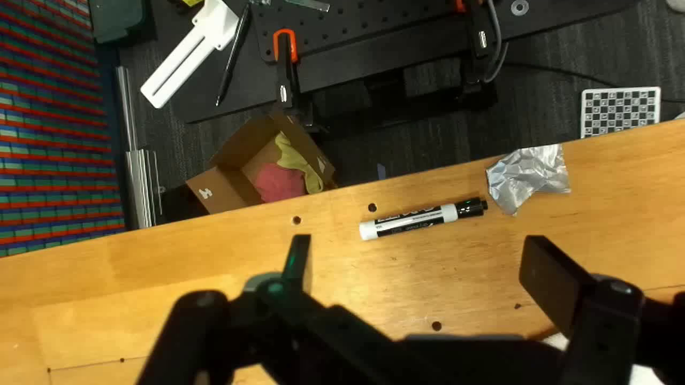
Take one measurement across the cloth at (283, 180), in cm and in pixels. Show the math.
Actual span ≈ 13.5 cm
Opposite edges: (254, 184), (303, 178)
Apparent span = √((303 - 254)² + (184 - 178)²) = 49 px
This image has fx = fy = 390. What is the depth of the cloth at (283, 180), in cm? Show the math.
Distance from the camera = focal length · actual span / apparent span = 390 · 13.5 / 49 = 107.4 cm
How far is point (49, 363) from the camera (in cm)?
47.1
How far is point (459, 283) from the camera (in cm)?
37.9
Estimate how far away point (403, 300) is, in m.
0.389
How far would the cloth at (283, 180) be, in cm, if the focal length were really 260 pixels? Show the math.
Distance from the camera = focal length · actual span / apparent span = 260 · 13.5 / 49 = 71.6 cm
